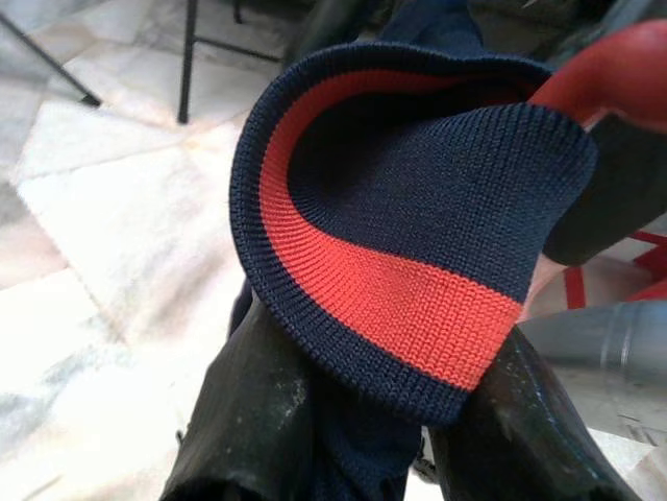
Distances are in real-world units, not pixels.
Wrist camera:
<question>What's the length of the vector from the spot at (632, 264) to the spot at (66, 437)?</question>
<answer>It comes to 118.9 centimeters.</answer>
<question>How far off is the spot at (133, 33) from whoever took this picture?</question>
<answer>101.7 centimeters.</answer>
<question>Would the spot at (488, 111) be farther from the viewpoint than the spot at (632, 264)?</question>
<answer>no</answer>
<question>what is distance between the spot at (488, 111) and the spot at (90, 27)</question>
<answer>That's roughly 122.8 centimeters.</answer>
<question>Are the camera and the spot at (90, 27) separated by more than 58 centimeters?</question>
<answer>yes</answer>
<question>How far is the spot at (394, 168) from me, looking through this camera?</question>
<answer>I'd say 7.1 centimeters.</answer>
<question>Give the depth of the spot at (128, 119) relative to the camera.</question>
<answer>Roughly 90.6 centimeters from the viewpoint.</answer>
